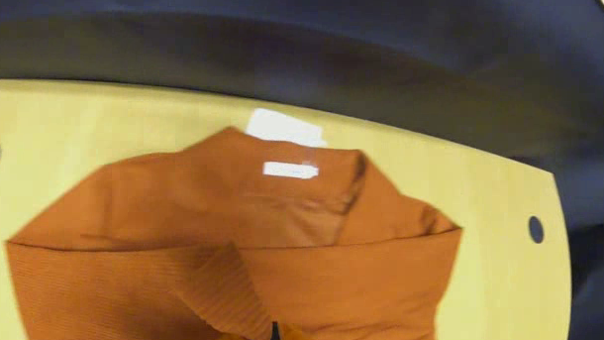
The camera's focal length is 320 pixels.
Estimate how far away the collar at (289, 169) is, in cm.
36.4
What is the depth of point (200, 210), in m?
0.309
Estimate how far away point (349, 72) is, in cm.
28.3
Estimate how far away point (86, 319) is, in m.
0.245
